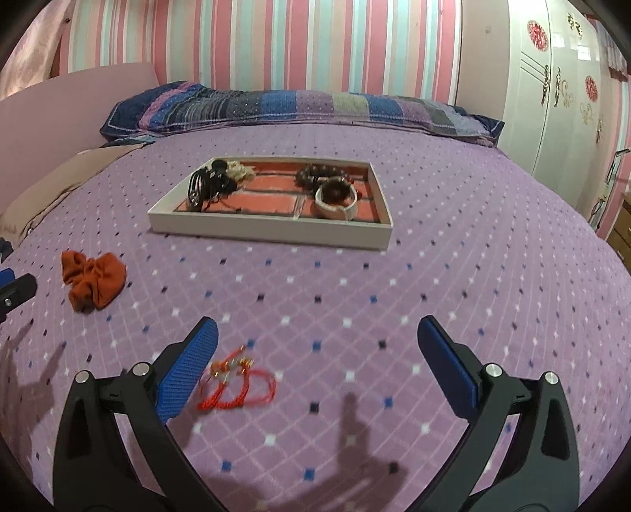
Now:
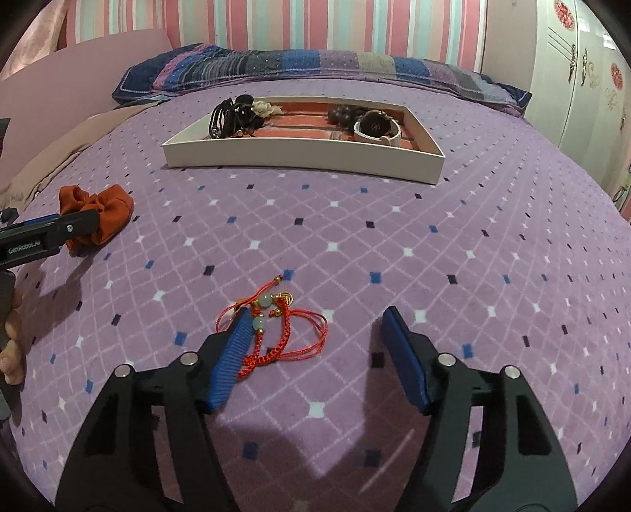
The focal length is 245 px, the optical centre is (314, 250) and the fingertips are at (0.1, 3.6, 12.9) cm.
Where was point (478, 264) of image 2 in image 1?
[409, 329]
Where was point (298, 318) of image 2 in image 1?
[257, 376]
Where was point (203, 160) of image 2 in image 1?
[183, 230]
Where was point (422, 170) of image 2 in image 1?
[372, 240]
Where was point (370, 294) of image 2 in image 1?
[311, 358]
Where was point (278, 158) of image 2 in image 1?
[247, 232]
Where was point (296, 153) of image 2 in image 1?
[262, 229]
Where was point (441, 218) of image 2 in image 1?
[382, 287]
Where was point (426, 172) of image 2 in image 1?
[375, 241]
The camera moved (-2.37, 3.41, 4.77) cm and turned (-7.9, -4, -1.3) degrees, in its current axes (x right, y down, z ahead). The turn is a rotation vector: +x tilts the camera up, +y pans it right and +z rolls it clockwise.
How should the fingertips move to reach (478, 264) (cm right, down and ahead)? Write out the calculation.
Match in image 1: (409, 329)
Lens distortion: too large to triangulate
Estimated depth ~ 15.3 cm
Right of the camera ~ 12.2 cm
Down from the camera ~ 1.0 cm
From the fingertips = (right, down, depth) - fingertips = (12.2, 1.0, 15.3) - (0.1, 3.6, 12.9) = (12.1, -2.6, 2.4) cm
Is that point where the fingertips would close? no
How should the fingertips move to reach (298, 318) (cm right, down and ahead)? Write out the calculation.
Match in image 1: (257, 376)
Lens distortion: too large to triangulate
Estimated depth ~ 12.8 cm
Right of the camera = (x - centre x) * depth / focal length = (298 - 314) * 12.8 / 245 = -0.8 cm
Down from the camera = (y - centre y) * depth / focal length = (318 - 250) * 12.8 / 245 = 3.6 cm
From the fingertips = (right, down, depth) - fingertips = (-0.8, 3.6, 12.8) - (0.1, 3.6, 12.9) = (-0.9, 0.0, -0.1) cm
Is that point where the fingertips would close? yes
